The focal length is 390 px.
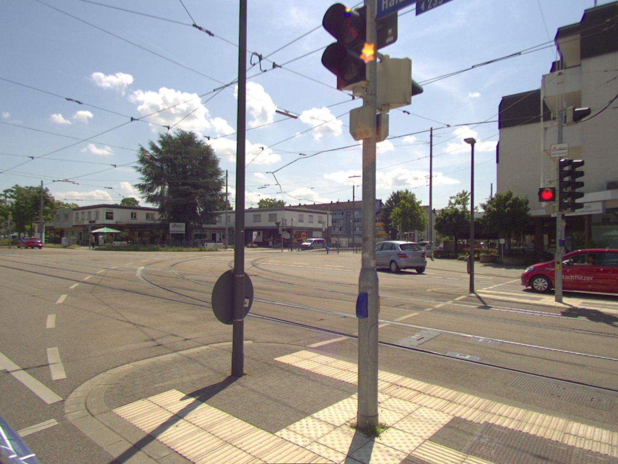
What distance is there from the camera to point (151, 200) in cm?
5720

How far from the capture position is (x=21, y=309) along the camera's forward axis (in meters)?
7.77

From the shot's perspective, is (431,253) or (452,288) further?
(431,253)

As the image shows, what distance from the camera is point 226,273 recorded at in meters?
17.6

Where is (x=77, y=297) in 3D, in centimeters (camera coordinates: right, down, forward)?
(-566, 155, 934)

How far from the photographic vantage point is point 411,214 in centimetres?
4324

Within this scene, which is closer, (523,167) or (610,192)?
(610,192)

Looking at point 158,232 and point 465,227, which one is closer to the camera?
point 465,227

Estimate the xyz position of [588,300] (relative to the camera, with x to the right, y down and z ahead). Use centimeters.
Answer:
(736, 176, 1031)

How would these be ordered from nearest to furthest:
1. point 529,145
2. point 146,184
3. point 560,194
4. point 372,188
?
point 372,188, point 560,194, point 529,145, point 146,184

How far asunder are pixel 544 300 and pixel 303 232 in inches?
2440

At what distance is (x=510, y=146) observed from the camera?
29.6m

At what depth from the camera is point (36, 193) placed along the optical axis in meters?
69.7

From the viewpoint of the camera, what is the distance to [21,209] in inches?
2704

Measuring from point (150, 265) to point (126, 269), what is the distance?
11.1 feet

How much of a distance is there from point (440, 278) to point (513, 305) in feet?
23.5

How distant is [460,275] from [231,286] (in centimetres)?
1139

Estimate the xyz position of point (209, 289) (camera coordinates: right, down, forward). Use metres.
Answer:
(-2.98, 1.67, 11.48)

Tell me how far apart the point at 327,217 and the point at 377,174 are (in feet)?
246

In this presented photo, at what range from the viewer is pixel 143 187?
195ft

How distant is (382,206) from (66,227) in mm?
86946

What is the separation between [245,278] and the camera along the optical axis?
1477cm

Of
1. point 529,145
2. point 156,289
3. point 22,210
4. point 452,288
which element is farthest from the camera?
point 22,210
